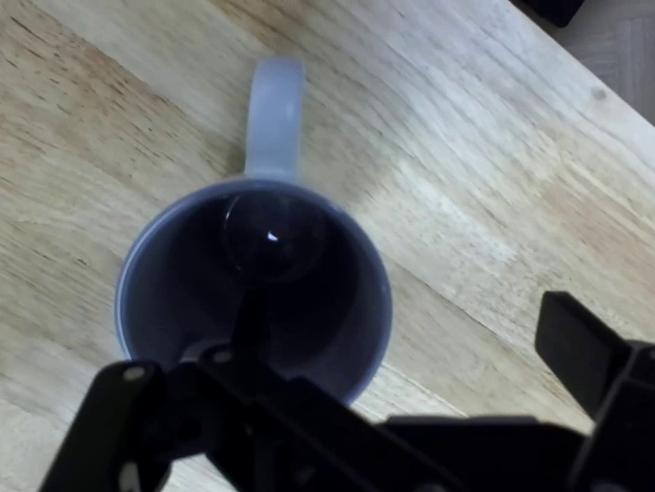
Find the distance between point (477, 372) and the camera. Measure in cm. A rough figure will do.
30 centimetres
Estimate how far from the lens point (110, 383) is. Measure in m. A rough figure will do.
0.10 metres
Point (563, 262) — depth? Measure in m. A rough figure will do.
0.29 metres
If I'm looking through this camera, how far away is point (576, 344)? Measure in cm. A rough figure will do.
14 centimetres
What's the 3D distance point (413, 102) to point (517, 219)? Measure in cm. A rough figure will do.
9 centimetres
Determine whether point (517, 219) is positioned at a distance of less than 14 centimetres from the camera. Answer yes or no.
No
